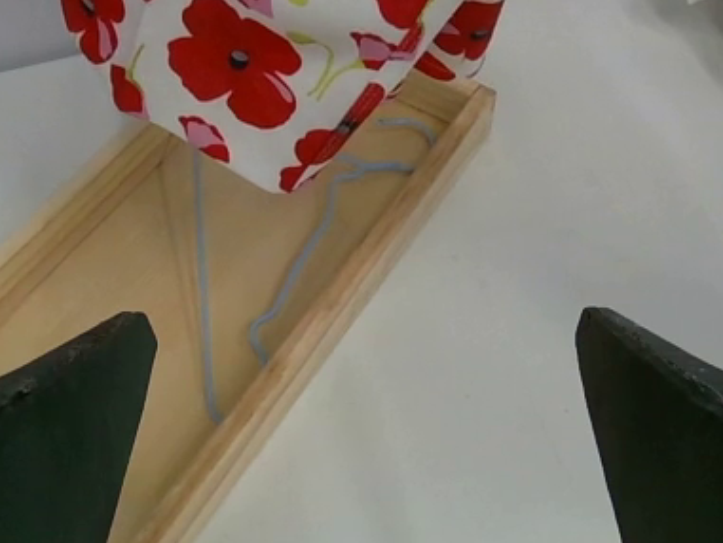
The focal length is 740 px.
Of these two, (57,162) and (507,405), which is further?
(57,162)

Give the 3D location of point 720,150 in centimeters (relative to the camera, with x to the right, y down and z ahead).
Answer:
(30.7, -10.4, 62.2)

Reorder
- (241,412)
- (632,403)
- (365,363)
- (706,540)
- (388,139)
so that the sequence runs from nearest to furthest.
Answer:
(706,540) → (632,403) → (241,412) → (365,363) → (388,139)

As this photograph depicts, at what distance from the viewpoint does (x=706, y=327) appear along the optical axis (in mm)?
540

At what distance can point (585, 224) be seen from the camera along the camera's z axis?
58.9cm

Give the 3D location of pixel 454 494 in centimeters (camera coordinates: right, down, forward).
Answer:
(6.0, 14.4, 48.8)

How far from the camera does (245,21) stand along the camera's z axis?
330mm

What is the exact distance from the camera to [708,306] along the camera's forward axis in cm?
54.8

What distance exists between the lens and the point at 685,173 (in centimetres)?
61.1

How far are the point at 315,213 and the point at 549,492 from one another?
0.893 feet

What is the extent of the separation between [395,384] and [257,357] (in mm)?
101

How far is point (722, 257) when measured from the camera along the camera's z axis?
0.569 m

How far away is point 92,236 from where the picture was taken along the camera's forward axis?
23.32 inches

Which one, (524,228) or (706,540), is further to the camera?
(524,228)

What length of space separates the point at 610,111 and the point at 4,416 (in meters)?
0.639

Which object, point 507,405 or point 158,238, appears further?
point 158,238

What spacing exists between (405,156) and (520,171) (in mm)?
98

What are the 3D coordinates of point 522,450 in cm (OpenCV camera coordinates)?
(10.8, 11.9, 50.1)

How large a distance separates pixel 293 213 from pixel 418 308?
13.0 centimetres

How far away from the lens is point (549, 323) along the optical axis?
54.7 cm

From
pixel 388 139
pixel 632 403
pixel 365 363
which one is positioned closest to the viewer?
pixel 632 403

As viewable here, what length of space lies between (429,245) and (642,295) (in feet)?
0.542

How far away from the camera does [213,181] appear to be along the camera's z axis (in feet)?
2.025
